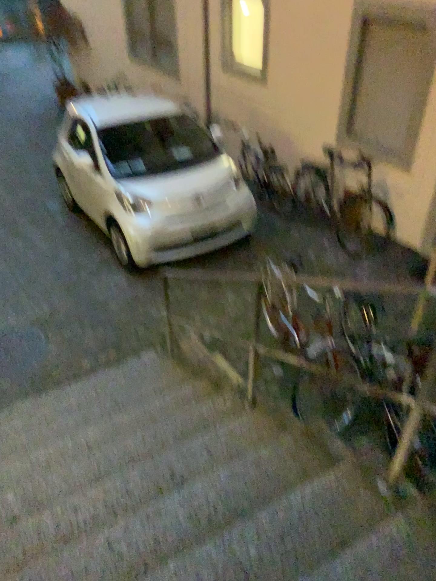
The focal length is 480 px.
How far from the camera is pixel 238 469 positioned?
2182 millimetres

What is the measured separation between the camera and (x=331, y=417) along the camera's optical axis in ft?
11.9

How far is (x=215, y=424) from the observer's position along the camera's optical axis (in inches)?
108

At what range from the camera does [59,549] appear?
200 cm

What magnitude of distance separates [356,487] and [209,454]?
0.85 meters

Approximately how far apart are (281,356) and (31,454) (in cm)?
221

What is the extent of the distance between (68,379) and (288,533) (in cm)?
297

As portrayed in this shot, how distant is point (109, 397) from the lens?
11.9ft

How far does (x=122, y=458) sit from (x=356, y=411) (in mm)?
1895

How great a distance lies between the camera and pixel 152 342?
4551 mm

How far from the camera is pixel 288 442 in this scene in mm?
2395

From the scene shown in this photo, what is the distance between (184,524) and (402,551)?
83 centimetres

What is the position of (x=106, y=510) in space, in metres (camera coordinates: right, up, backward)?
(-0.50, -1.03, -2.17)

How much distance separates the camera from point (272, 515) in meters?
1.76

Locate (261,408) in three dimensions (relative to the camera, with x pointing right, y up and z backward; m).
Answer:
(0.34, -0.96, -3.69)

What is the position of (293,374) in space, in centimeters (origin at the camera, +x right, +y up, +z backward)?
(64, -76, -405)

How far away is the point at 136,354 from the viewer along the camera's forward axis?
4418 millimetres
